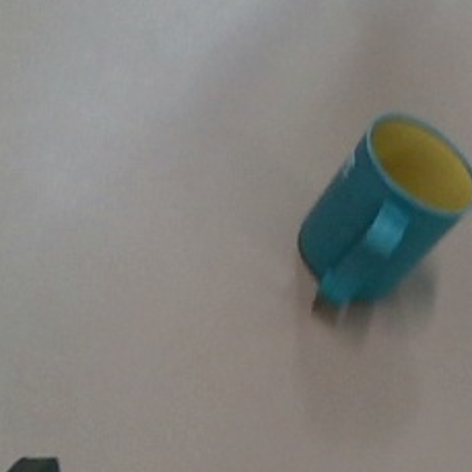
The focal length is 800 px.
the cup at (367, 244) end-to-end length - 4.8 inches
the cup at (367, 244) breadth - 2.8 inches
